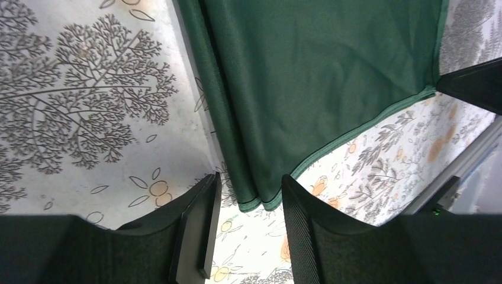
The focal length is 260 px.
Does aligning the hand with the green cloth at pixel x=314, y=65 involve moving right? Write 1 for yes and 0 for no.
1

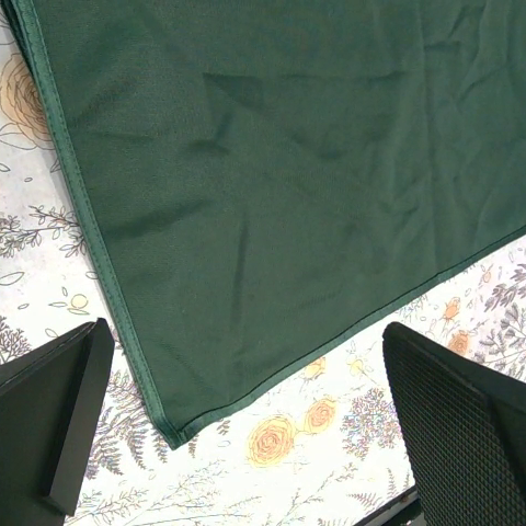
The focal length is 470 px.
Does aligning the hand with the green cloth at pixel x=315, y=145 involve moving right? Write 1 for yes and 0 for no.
1

